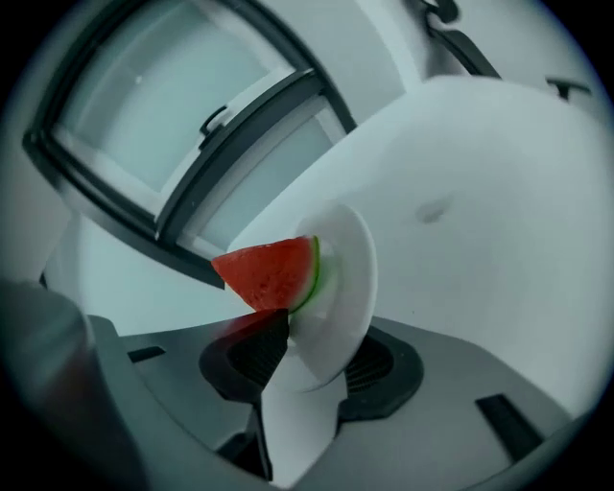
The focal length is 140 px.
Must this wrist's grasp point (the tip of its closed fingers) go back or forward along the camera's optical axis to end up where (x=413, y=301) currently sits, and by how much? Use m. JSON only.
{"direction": "back", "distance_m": 0.022}

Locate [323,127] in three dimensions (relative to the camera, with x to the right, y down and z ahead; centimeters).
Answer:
(6.5, -48.4, 50.9)

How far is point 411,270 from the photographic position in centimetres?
9.6

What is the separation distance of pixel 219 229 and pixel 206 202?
5.28 inches

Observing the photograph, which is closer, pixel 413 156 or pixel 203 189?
pixel 413 156

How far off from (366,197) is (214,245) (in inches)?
27.28

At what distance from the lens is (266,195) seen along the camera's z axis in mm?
591

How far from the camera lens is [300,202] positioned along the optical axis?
22.7cm

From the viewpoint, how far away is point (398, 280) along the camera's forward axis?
9.8cm

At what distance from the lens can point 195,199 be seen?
43.0 cm

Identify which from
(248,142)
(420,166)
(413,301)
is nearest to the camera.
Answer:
(413,301)

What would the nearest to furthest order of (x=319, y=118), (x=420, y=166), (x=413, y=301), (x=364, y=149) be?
(x=413, y=301)
(x=420, y=166)
(x=364, y=149)
(x=319, y=118)

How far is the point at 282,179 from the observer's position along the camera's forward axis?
582 mm

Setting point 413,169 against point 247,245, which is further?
point 247,245

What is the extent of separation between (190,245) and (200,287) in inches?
10.45

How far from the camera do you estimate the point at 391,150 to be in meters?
0.176

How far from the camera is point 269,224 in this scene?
0.801 feet

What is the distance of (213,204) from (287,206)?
45.1 centimetres

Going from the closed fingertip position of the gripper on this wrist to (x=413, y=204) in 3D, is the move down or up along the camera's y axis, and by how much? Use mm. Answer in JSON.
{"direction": "up", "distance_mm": 90}

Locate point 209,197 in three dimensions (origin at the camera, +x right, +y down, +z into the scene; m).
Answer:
(-0.387, -0.180, 0.492)

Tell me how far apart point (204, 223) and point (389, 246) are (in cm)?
67.3

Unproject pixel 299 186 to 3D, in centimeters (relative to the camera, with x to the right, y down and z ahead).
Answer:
(-1.6, -10.5, 25.9)

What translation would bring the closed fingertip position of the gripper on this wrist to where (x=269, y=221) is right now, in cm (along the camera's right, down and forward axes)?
(-6.3, -9.2, 14.6)

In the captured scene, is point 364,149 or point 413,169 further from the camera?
point 364,149

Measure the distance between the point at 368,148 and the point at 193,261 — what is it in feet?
2.420

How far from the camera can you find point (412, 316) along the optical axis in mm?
80

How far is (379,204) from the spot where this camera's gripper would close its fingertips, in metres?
0.130
